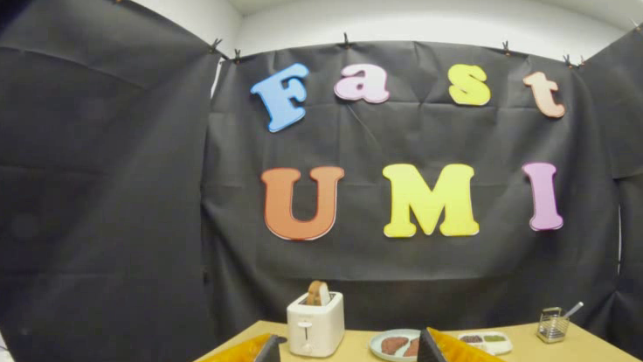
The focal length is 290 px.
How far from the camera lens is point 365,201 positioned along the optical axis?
1081 millimetres

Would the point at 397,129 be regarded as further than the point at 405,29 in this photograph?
No

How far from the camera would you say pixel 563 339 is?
1.672 ft

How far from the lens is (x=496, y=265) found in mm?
897

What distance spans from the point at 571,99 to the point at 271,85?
1.579m

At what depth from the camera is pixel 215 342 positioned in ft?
3.218

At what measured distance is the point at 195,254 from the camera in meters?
1.051

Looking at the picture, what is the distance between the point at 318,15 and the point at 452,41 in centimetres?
89.2

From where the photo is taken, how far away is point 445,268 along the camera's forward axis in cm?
93.3

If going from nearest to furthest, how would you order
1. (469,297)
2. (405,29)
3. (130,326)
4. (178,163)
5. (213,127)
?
(130,326), (469,297), (178,163), (213,127), (405,29)

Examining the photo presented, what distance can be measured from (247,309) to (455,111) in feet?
4.324

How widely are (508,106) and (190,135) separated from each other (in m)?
1.450

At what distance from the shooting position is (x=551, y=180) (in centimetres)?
95.9

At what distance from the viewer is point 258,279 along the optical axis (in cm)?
103.1

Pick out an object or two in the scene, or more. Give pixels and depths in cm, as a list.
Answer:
- spoon (576, 309): 49.1 cm
- white tray (487, 340): 61.3 cm
- white toaster (315, 322): 63.9 cm

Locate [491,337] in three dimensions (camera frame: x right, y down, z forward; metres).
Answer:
(0.511, 0.523, 0.623)

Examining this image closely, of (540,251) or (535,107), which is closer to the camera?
(540,251)

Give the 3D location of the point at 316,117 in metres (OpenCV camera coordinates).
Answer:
(-0.025, -0.327, 1.255)
